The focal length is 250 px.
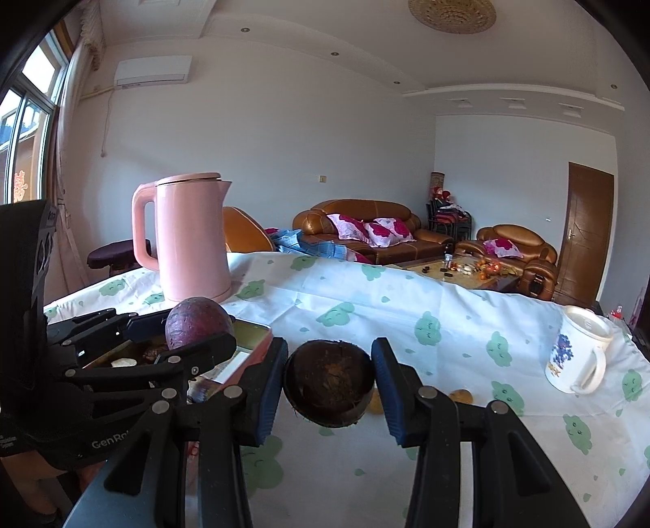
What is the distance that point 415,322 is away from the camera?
37.2 cm

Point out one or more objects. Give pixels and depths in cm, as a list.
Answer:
- tin (256,325): 27.7 cm
- dark brown round fruit (329,376): 9.7 cm

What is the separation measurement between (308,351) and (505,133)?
471.3cm

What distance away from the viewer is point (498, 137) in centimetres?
294.7

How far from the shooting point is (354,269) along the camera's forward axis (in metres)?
0.445

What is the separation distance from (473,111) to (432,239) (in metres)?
2.635

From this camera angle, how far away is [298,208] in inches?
111.04

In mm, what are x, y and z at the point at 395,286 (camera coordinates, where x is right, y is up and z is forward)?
(113, -11, 410)

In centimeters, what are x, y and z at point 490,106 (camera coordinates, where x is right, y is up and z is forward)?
(262.1, 279.2, 263.3)

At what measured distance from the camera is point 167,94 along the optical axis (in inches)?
60.45

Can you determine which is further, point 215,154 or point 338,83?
point 338,83

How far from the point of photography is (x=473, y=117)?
3180mm

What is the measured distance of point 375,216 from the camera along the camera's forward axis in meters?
3.125

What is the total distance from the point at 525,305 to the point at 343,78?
3.573 metres

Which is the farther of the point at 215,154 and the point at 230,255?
the point at 215,154

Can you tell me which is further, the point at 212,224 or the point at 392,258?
the point at 392,258

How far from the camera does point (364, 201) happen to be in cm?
313.8

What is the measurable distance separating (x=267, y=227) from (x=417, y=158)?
2952mm
